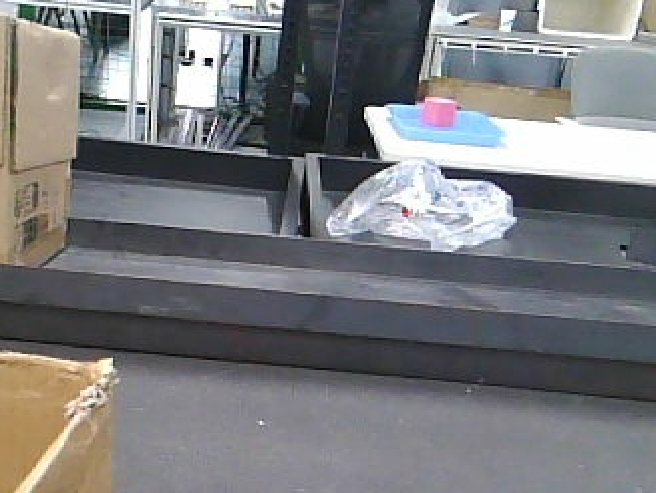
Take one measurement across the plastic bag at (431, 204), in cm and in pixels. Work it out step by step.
Real span ≈ 27.9 cm
Edge pixels: (346, 195), (514, 214)
Span in pixels = √((514 - 346)² + (214 - 195)²) = 169 px
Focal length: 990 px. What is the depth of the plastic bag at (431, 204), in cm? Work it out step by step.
Distance from the camera = focal length · real span / span in pixels = 990 · 27.9 / 169 = 163.4 cm
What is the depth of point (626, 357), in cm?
91.7
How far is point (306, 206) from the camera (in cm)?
167.8
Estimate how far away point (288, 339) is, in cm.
93.1
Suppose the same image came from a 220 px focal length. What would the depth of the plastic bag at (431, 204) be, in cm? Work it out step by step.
Distance from the camera = focal length · real span / span in pixels = 220 · 27.9 / 169 = 36.3 cm
